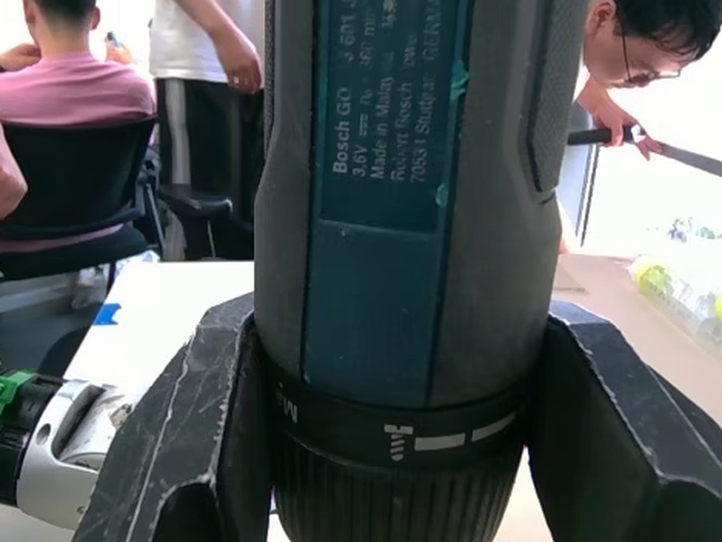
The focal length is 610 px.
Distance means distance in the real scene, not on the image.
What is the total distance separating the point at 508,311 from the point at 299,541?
48 millimetres

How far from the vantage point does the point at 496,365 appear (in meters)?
0.071

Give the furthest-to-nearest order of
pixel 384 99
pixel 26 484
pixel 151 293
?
pixel 151 293 > pixel 26 484 > pixel 384 99

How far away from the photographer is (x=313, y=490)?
8.0 centimetres

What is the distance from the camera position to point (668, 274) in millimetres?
553

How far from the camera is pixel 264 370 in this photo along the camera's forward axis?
0.256 feet

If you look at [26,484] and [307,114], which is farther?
[26,484]

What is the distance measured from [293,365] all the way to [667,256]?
598mm

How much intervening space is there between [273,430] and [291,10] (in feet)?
0.170

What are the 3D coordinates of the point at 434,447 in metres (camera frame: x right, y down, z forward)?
(0.009, 0.021, 0.072)

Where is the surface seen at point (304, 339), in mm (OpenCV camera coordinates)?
(-7, 8, 71)

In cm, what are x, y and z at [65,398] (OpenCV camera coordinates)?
(-12.7, 5.5, 26.0)

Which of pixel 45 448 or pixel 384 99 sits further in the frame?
pixel 45 448

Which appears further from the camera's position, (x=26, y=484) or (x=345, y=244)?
(x=26, y=484)

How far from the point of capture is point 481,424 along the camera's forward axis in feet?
0.239

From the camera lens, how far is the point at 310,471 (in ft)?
0.258

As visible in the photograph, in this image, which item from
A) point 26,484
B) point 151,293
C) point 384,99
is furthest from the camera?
point 151,293

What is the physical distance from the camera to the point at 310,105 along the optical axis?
0.203ft

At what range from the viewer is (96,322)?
0.517 meters

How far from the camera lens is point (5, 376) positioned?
263mm
